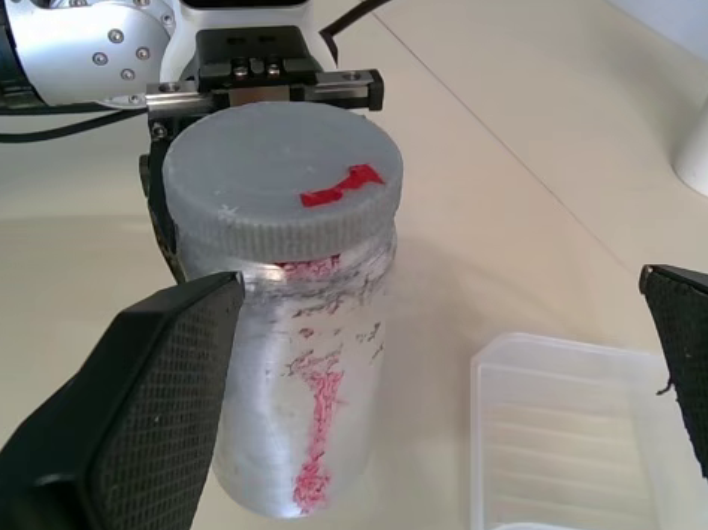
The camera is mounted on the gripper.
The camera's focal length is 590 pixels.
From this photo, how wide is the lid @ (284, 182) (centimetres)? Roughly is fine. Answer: 5 centimeters
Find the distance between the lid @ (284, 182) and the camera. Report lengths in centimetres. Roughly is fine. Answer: 12 centimeters
